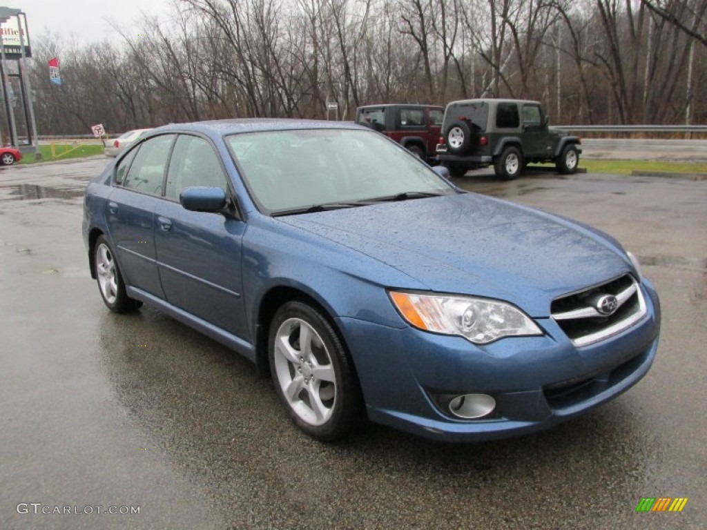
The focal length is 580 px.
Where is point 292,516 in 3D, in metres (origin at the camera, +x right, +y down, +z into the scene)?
(-0.25, 1.03, 2.37)

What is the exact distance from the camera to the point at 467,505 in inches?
94.3

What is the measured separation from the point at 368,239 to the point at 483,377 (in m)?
0.89

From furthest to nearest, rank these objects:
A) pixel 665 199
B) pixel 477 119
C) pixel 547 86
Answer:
pixel 547 86 → pixel 477 119 → pixel 665 199

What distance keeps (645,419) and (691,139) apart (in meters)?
24.7

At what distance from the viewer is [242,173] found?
349 cm

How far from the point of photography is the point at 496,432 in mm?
2387

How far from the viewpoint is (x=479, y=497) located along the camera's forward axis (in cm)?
245

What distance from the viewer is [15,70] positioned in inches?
2419

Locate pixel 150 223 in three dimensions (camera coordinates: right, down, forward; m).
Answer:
(-1.44, -0.29, 4.13)

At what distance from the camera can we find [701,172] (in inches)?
553

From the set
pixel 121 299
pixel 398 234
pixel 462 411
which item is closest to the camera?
pixel 462 411

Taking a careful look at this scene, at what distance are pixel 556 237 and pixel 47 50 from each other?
75427mm

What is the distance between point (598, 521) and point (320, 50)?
36227mm

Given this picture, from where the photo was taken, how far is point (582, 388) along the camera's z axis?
2.55 meters

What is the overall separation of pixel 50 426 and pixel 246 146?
1988 mm

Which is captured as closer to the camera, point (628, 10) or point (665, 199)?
point (665, 199)

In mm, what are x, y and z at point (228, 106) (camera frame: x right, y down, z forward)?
(-8597, -10931, 40125)

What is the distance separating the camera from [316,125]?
13.7 ft

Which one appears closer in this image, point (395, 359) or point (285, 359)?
point (395, 359)

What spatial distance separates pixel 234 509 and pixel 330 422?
0.60 metres

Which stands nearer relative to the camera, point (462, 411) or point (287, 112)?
point (462, 411)

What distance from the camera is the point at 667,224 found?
27.4 ft
